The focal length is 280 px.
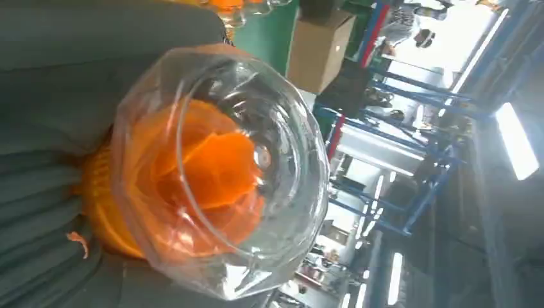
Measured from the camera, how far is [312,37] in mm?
826

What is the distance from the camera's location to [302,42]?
848mm

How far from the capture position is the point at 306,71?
0.898m
